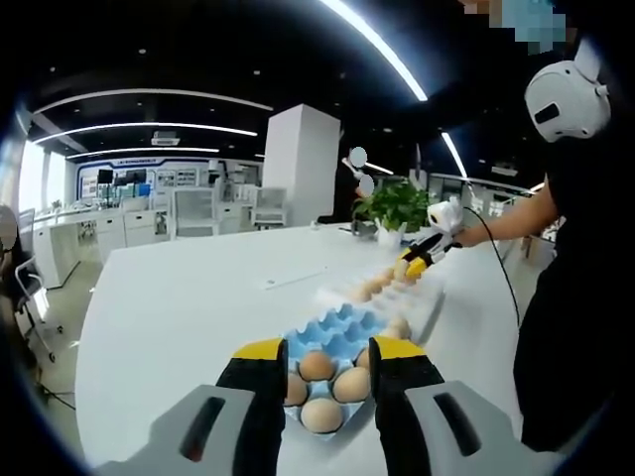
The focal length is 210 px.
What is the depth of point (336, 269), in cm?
65.6
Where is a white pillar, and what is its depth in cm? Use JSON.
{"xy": [303, 134], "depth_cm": 318.3}
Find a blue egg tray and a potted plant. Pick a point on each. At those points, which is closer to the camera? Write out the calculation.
Blue egg tray: pixel (340, 334), depth ≈ 28.6 cm
Potted plant: pixel (398, 207), depth ≈ 90.1 cm
Depths: 28.6 < 90.1
Closer: blue egg tray
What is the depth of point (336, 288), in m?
0.459
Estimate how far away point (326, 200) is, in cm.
376.4
